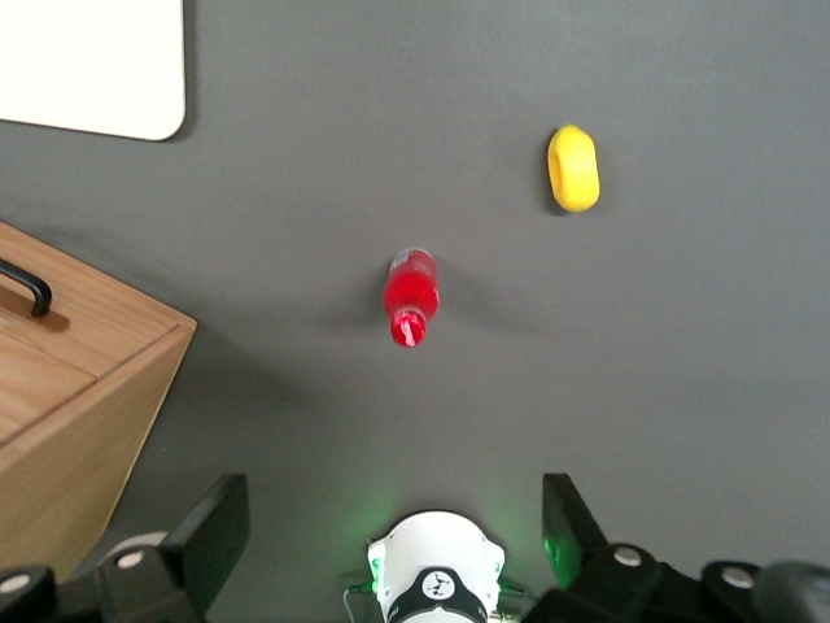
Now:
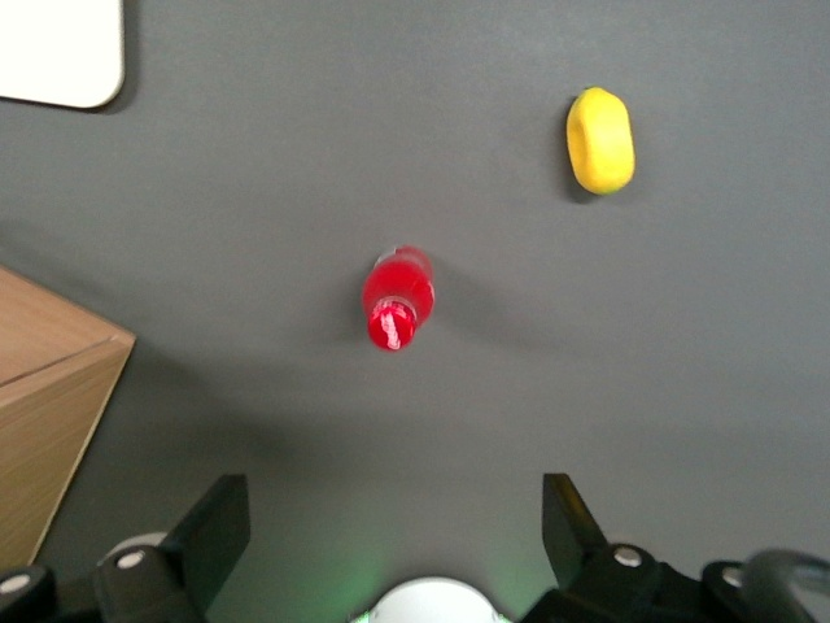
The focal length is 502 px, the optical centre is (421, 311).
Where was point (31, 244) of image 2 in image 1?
[113, 248]
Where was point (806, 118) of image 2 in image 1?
[745, 147]
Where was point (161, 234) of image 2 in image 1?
[217, 239]
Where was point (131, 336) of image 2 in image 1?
[194, 322]
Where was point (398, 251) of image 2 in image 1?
[410, 257]
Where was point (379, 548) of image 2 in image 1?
[393, 486]
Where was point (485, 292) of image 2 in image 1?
[480, 286]
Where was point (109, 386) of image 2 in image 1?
[179, 360]
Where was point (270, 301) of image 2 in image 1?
[305, 293]
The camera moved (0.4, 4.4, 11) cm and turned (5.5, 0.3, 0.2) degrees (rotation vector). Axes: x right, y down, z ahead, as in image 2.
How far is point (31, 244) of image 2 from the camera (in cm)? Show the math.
In image 1: (113, 248)
Lens distortion: small
With the camera's turn undone = (113, 248) rotated by (-5.5, -0.3, -0.2) degrees = (111, 297)
Parallax in x = 111 − 31 = 80 px
Pixels from centre = 111 − 421 = -310 px
Depth = (focal length × move right − pixels from centre × move ahead) / parallax = (502 × 0.4 − (-310) × 11) / 80 = (200.8 − (-3410)) / 80 = 3610.8 / 80 = 45.1 cm
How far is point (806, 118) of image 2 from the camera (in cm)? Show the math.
In image 1: (745, 147)
Lens distortion: small
With the camera's turn undone = (745, 147) rotated by (-5.5, -0.3, -0.2) degrees = (732, 198)
Parallax in y = 198 − 118 = 80 px
Pixels from centre = 198 − 311 = -113 px
Depth = (focal length × move down − pixels from centre × move ahead) / parallax = (502 × 4.4 − (-113) × 11) / 80 = (2208.8 − (-1243)) / 80 = 3451.8 / 80 = 43.1 cm
